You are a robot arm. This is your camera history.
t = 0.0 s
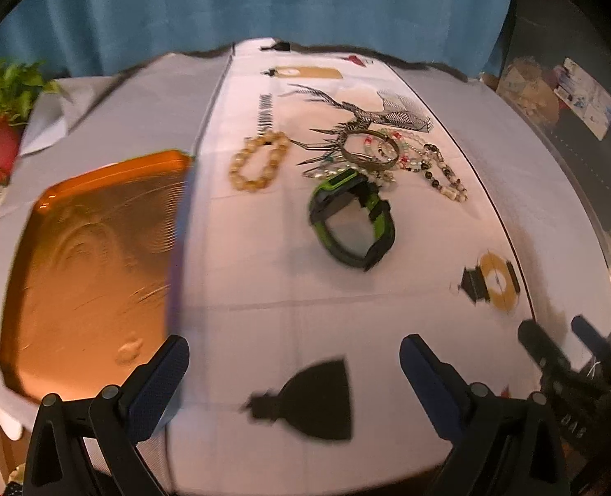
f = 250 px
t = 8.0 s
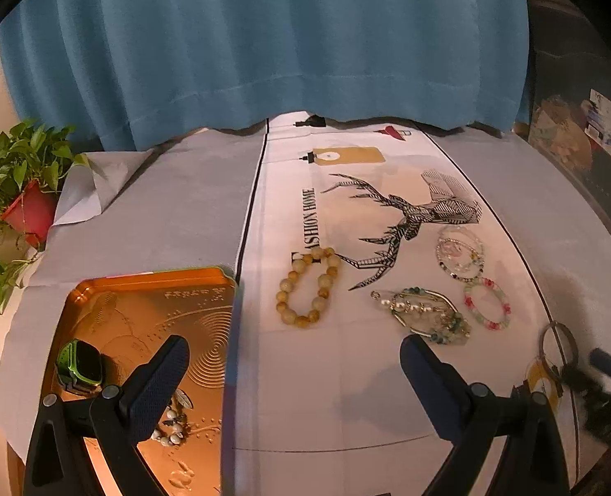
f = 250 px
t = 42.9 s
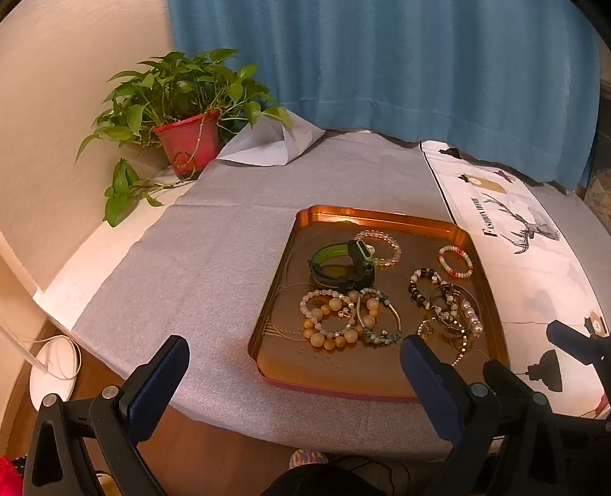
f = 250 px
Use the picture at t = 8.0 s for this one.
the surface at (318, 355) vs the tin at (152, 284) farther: the tin at (152, 284)
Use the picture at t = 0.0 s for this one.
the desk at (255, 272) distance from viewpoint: 176 mm
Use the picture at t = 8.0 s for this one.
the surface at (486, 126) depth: 466 mm
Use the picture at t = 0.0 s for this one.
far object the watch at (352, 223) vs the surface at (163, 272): the watch at (352, 223)
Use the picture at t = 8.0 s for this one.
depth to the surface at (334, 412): 149 mm
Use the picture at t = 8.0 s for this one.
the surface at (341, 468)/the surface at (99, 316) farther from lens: the surface at (99, 316)
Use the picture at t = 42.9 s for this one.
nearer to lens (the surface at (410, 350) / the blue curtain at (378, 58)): the surface at (410, 350)
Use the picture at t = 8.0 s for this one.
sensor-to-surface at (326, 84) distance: 398 mm
